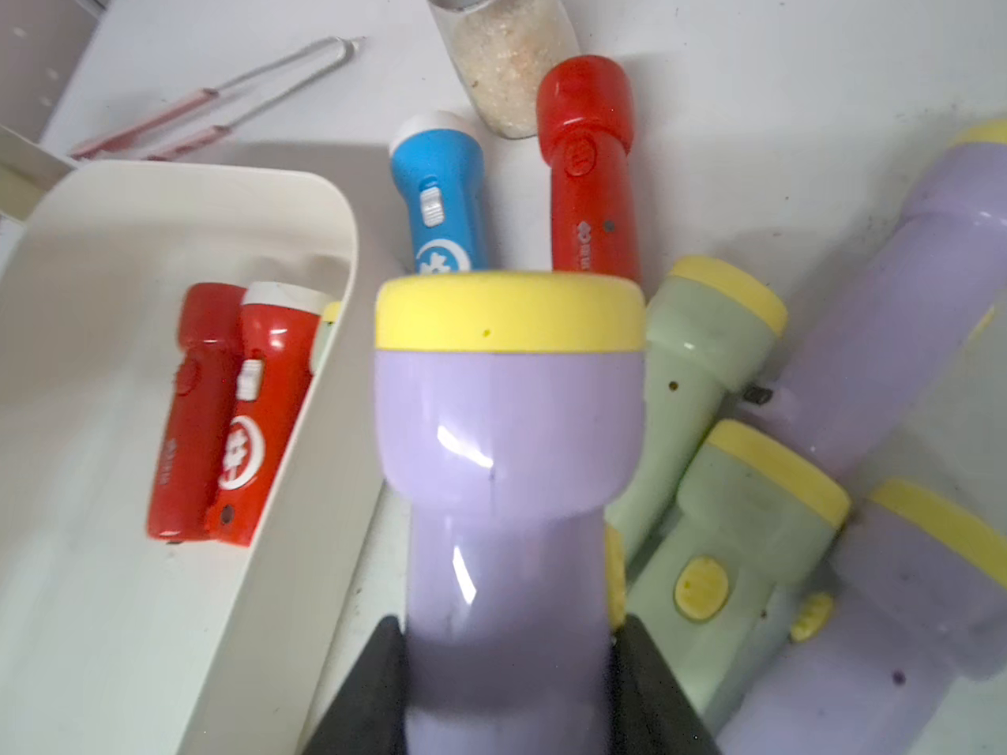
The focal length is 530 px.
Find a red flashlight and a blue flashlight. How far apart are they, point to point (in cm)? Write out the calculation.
Red flashlight: pixel (210, 304), depth ~ 27.3 cm
Blue flashlight: pixel (437, 153), depth ~ 25.6 cm
Gap across the image ~ 13.6 cm
Depth gap = 27.3 - 25.6 = 1.7 cm
Distance = sqrt(gap across the image**2 + depth gap**2) = sqrt(13.6**2 + 1.7**2) = 13.7 cm
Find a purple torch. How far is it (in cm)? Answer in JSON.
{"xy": [510, 357], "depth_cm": 7.2}
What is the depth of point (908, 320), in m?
0.169
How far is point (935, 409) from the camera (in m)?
0.185
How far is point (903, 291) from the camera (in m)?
0.173
